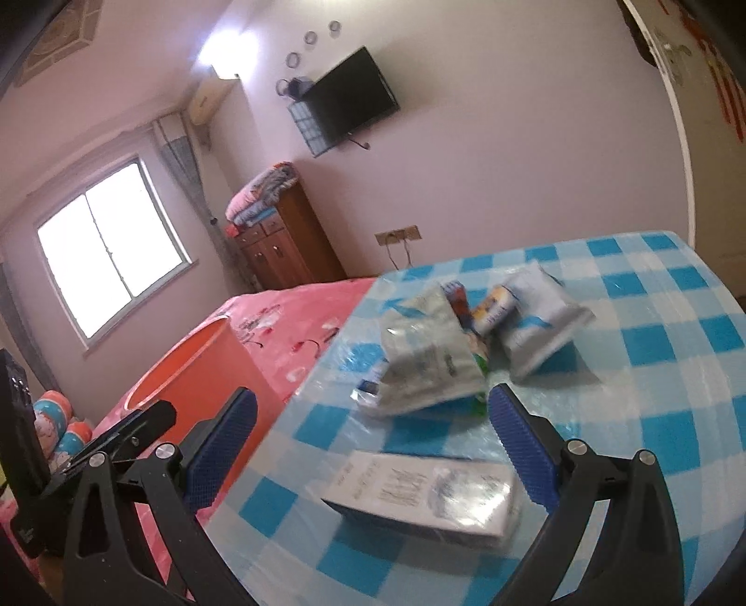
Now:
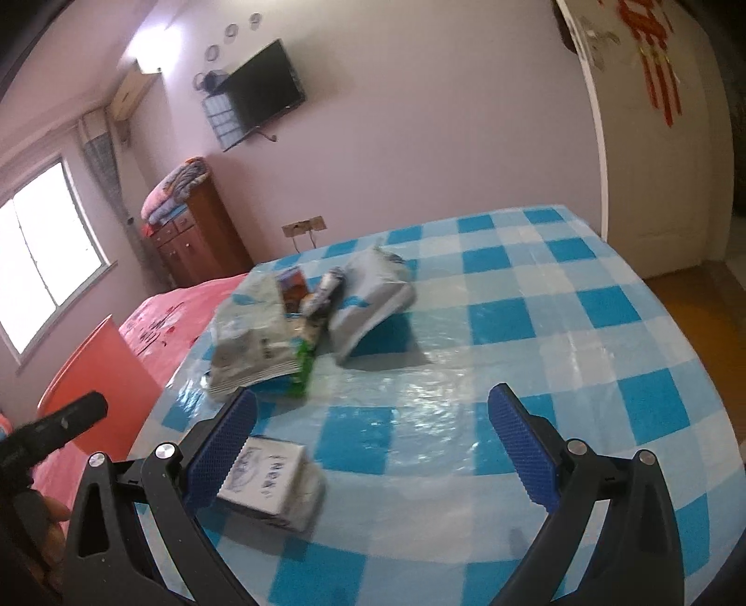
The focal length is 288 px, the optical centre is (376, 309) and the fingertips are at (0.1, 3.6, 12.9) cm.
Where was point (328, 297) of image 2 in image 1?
[506, 316]
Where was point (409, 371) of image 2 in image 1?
[584, 390]
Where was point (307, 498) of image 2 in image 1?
[515, 516]
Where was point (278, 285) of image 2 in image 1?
[447, 300]
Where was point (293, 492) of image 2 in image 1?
[510, 512]
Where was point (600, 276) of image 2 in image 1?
[713, 305]
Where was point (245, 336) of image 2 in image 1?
[427, 352]
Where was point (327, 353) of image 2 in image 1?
[498, 370]
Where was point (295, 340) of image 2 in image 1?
[474, 358]
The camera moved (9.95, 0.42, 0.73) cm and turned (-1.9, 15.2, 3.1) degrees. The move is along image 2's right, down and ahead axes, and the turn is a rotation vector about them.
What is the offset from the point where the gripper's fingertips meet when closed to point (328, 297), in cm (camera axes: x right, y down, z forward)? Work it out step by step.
In image 1: (506, 316)
Lens distortion: too large to triangulate
Depth ≈ 30.4 cm
Right of the camera = (x − centre x) × depth ÷ focal length = (328 − 376) × 30.4 ÷ 288 = -5.1 cm
Down from the camera = (y − centre y) × depth ÷ focal length = (297 − 309) × 30.4 ÷ 288 = -1.3 cm
Offset = (right, down, depth) − fingertips = (-5.1, -1.3, 30.4) − (0.1, 3.6, 12.9) = (-5.2, -4.9, 17.5) cm
Is that point where the fingertips would close? no
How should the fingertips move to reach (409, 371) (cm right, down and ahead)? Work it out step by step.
In image 1: (584, 390)
Lens distortion: too large to triangulate
Depth ≈ 22.9 cm
Right of the camera = (x − centre x) × depth ÷ focal length = (409 − 376) × 22.9 ÷ 288 = 2.6 cm
Down from the camera = (y − centre y) × depth ÷ focal length = (371 − 309) × 22.9 ÷ 288 = 4.9 cm
Offset = (right, down, depth) − fingertips = (2.6, 4.9, 22.9) − (0.1, 3.6, 12.9) = (2.5, 1.3, 10.0) cm
Is that point where the fingertips would close? no
